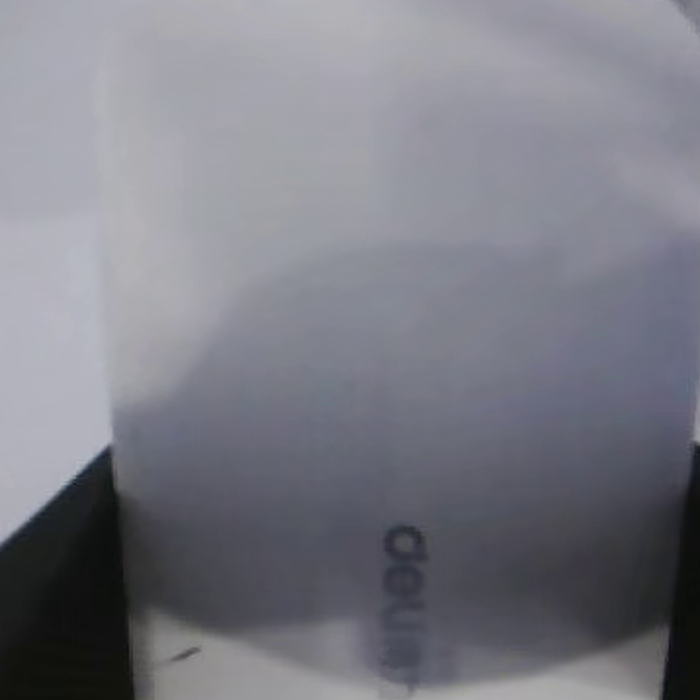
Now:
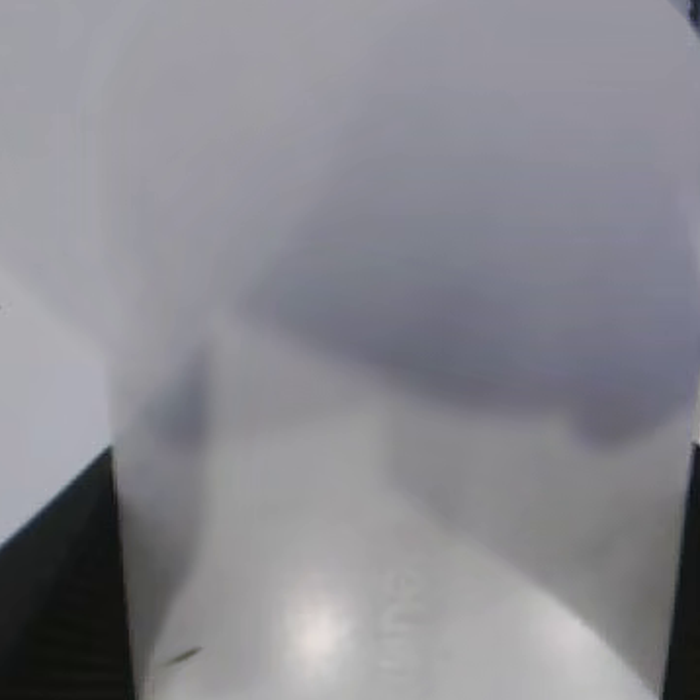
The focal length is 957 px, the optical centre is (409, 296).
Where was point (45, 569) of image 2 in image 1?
on the gripper
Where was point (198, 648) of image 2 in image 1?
moved
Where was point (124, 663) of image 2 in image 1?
on the gripper
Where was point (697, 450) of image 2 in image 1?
on the gripper
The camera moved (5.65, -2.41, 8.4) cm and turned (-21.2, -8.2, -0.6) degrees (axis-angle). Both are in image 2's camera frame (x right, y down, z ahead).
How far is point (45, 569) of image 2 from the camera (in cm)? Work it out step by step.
In image 1: it moves with the camera, so can't triangulate
Depth by eye ≈ 8.8 cm
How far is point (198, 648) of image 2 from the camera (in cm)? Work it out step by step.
In image 1: it moved, so can't triangulate
Depth by eye ≈ 10.5 cm
